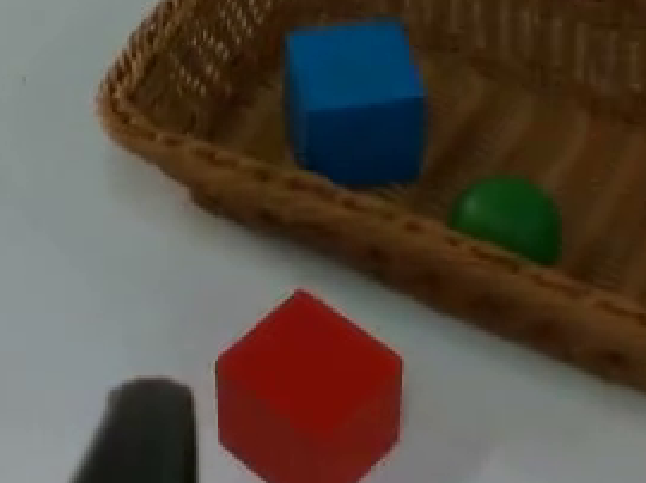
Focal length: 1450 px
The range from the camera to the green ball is 56 cm.
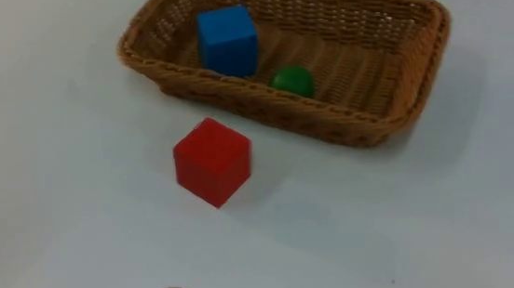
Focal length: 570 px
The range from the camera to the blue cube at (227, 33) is 54 cm.
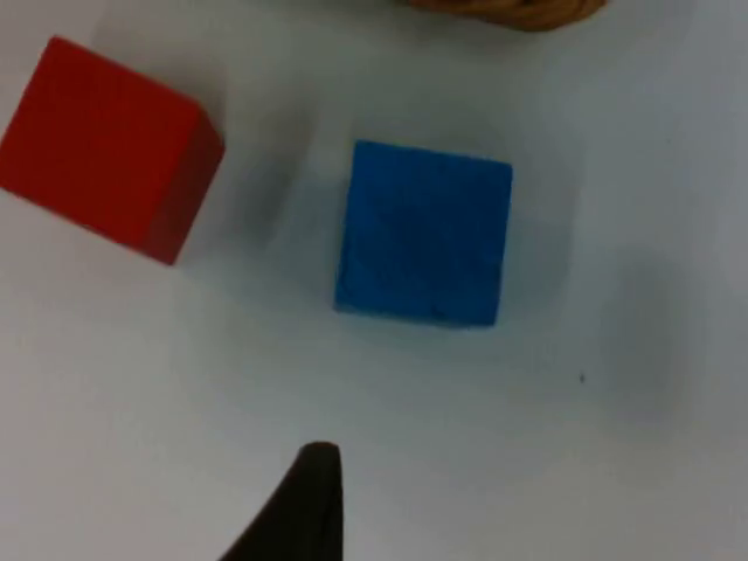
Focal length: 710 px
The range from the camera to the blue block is 22 cm.
